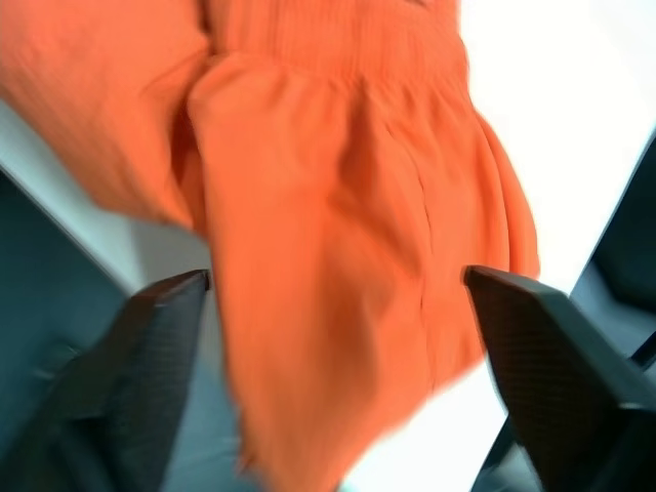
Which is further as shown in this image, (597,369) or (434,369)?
(434,369)

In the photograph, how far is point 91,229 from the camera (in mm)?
137

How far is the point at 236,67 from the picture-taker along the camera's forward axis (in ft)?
0.426

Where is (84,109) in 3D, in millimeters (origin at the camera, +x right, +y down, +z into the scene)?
(-63, -37, 105)

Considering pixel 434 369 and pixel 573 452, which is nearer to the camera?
pixel 573 452

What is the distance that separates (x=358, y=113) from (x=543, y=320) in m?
0.107

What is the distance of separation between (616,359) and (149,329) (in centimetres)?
7.6

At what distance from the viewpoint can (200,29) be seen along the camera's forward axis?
0.433ft

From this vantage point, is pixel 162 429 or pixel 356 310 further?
pixel 356 310

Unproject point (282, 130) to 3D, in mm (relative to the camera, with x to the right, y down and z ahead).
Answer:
(-13, -38, 132)

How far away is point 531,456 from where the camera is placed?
2.93 inches

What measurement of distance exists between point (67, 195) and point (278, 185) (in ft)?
0.240

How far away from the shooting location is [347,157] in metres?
0.145

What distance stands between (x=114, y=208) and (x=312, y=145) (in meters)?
0.066

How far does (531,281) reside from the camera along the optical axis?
0.085m

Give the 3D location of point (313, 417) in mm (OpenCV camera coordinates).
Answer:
(-3, 51, 119)

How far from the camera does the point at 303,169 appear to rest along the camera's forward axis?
0.439ft

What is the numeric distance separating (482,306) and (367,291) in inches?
1.60

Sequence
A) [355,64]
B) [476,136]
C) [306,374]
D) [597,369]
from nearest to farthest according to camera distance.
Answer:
1. [597,369]
2. [306,374]
3. [355,64]
4. [476,136]

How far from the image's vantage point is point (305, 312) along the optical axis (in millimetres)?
124

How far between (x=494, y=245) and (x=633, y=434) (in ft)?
0.462

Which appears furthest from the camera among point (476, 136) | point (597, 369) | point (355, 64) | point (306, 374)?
point (476, 136)

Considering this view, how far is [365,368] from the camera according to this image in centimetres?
12.5
